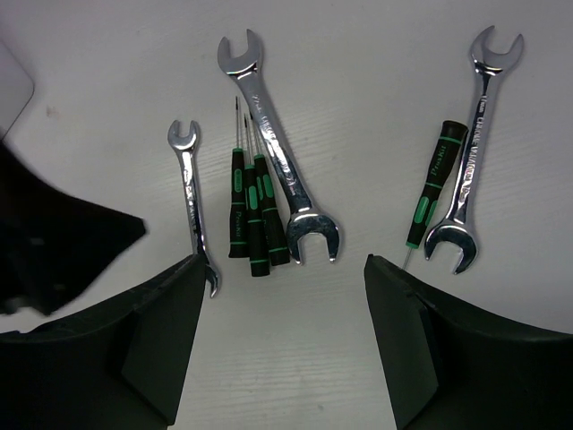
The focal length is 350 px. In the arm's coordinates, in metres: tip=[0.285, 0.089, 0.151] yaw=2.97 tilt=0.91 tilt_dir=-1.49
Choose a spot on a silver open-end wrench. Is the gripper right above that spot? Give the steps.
Silver open-end wrench: pixel (183, 145)
Where the gripper would land: (343, 240)
Error right in the picture: about -0.151 m
Error up in the picture: about 0.090 m
Picture right, in the arm's axes = (cos(yaw), sin(yaw)) = (cos(2.97), sin(2.97)) = (-0.985, 0.171)
Picture up, in the arm's axes = (-sin(yaw), cos(yaw)) = (-0.171, -0.985)
Move = error right * picture right + error up * picture up = -0.151 * (-0.985, 0.171) + 0.090 * (-0.171, -0.985) = (0.133, -0.114) m
Target = tip + move = (0.285, 0.089) + (0.133, -0.114) = (0.418, -0.025) m
Distance to move = sqrt(0.133^2 + (-0.114)^2) = 0.175 m
Lined up (within 0.02 m)? 0.175 >= 0.02, so no
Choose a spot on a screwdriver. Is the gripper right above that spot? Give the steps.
Screwdriver: pixel (454, 132)
Where the gripper would land: (343, 240)
Error right in the picture: about 0.084 m
Error up in the picture: about 0.079 m
Picture right, in the arm's axes = (cos(yaw), sin(yaw)) = (cos(2.97), sin(2.97)) = (-0.985, 0.171)
Picture up, in the arm's axes = (-sin(yaw), cos(yaw)) = (-0.171, -0.985)
Move = error right * picture right + error up * picture up = 0.084 * (-0.985, 0.171) + 0.079 * (-0.171, -0.985) = (-0.096, -0.063) m
Target = tip + move = (0.285, 0.089) + (-0.096, -0.063) = (0.189, 0.026) m
Distance to move = sqrt((-0.096)^2 + (-0.063)^2) = 0.115 m
Lined up (within 0.02 m)? 0.115 >= 0.02, so no
